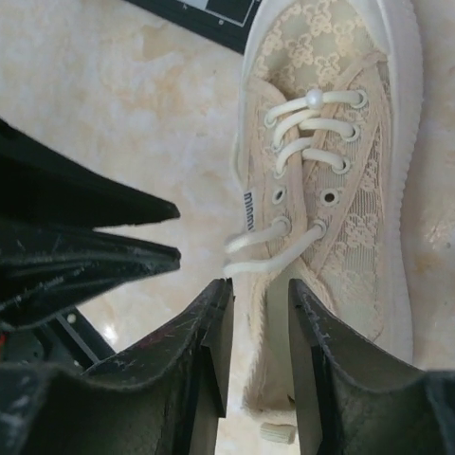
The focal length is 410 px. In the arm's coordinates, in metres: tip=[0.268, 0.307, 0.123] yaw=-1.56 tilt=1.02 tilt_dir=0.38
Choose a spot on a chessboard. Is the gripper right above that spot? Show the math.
Chessboard: pixel (219, 19)
Spot straight below the gripper: (353, 272)
Gap right in the picture: about -0.078 m
Gap up in the picture: about 0.162 m
Picture right, in the arm's axes = (cos(yaw), sin(yaw)) = (cos(-1.56), sin(-1.56)) = (0.011, -1.000)
Picture up, in the arm's axes = (-sin(yaw), cos(yaw)) = (1.000, 0.011)
Move = gap right * picture right + gap up * picture up = -0.078 * (0.011, -1.000) + 0.162 * (1.000, 0.011) = (0.161, 0.080) m
Goal = tip + move = (0.268, 0.307) + (0.161, 0.080) = (0.429, 0.387) m
Length of the move = sqrt(0.161^2 + 0.080^2) = 0.180 m
Lined up (within 0.02 m)? 0.180 >= 0.02, so no
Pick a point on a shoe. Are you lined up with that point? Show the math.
Shoe: pixel (331, 84)
Spot straight below the gripper: (353, 272)
Gap right in the picture: about 0.005 m, after correcting for the viewing angle (in raw pixels, the point is left of the landing spot)
Gap up in the picture: about 0.095 m
Picture right, in the arm's axes = (cos(yaw), sin(yaw)) = (cos(-1.56), sin(-1.56)) = (0.011, -1.000)
Picture up, in the arm's axes = (-sin(yaw), cos(yaw)) = (1.000, 0.011)
Move = gap right * picture right + gap up * picture up = 0.005 * (0.011, -1.000) + 0.095 * (1.000, 0.011) = (0.095, -0.004) m
Goal = tip + move = (0.268, 0.307) + (0.095, -0.004) = (0.363, 0.303) m
Length of the move = sqrt(0.095^2 + (-0.004)^2) = 0.095 m
Lined up (within 0.02 m)? 0.095 >= 0.02, so no
